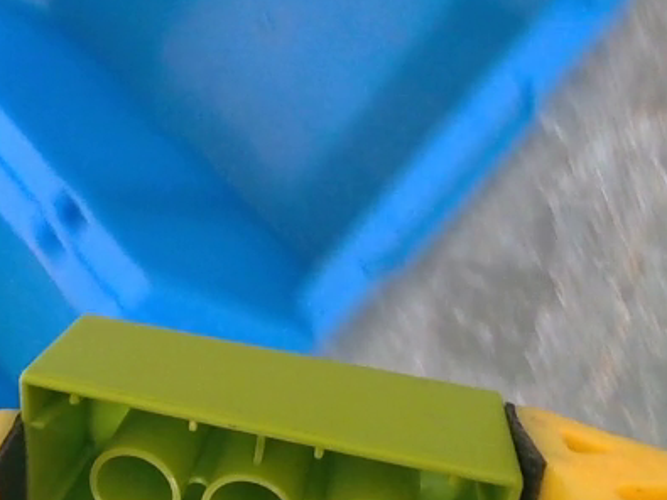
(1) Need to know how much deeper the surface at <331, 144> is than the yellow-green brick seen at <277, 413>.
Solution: 18.5 cm
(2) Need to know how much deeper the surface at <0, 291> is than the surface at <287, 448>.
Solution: 23.6 cm
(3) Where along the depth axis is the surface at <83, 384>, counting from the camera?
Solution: 8.2 cm
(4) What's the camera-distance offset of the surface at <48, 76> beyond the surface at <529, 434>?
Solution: 14.8 cm
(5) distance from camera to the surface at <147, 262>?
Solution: 17.5 cm
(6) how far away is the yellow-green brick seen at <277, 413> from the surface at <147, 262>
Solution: 10.3 cm
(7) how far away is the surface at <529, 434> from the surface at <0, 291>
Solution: 30.6 cm
